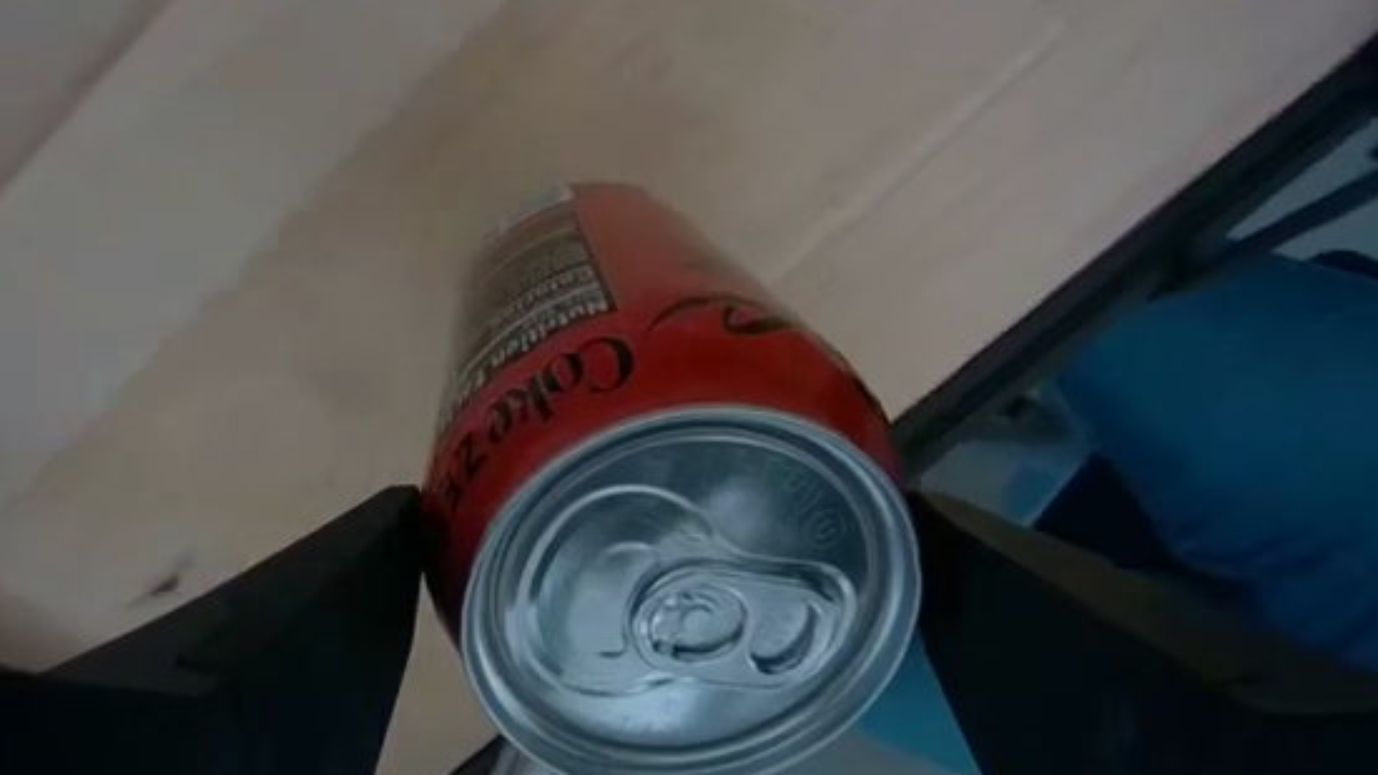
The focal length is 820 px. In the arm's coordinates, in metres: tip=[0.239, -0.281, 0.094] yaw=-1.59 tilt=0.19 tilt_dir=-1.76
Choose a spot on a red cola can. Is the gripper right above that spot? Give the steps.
Red cola can: at (651, 432)
Where the gripper would land: (680, 531)
Error right in the picture ≈ -0.008 m
Error up in the picture ≈ 0.022 m
Picture right, in the arm's axes = (cos(yaw), sin(yaw)) = (cos(-1.59), sin(-1.59)) = (-0.019, -1.000)
Picture up, in the arm's axes = (-sin(yaw), cos(yaw)) = (1.000, -0.019)
Move = error right × picture right + error up × picture up = -0.008 × (-0.019, -1.000) + 0.022 × (1.000, -0.019) = (0.022, 0.008) m
Target = tip + move = (0.239, -0.281) + (0.022, 0.008) = (0.261, -0.273) m
Distance to move = √(0.022² + 0.008²) = 0.023 m
Lined up (within 0.02 m)? 0.023 ≥ 0.02, so no
